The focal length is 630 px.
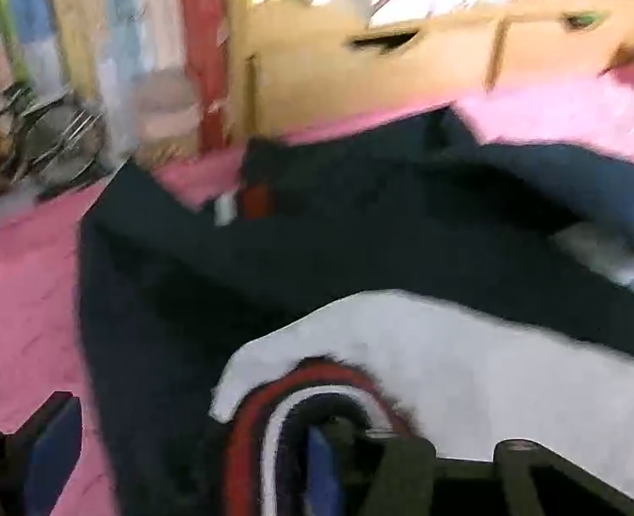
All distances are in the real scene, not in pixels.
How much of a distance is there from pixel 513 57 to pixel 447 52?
0.073 meters

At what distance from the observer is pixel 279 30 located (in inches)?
16.32

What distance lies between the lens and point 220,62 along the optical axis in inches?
16.27

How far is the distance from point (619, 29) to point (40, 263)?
0.560 metres

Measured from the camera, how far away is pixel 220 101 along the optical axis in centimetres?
42.7

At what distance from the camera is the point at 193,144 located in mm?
431

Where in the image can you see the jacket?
(360, 249)

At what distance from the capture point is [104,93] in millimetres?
391

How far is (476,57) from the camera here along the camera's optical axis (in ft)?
1.618

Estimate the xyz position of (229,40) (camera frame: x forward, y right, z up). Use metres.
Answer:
(0.406, -0.056, 0.148)

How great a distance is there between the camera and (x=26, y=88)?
0.362 metres

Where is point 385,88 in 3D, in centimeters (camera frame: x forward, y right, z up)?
(47.7, 5.6, 13.0)

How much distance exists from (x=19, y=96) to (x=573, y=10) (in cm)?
47.3

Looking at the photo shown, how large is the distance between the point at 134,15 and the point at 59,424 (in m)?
0.335

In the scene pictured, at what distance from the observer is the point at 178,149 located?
1.401ft

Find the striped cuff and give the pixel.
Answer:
(279,452)
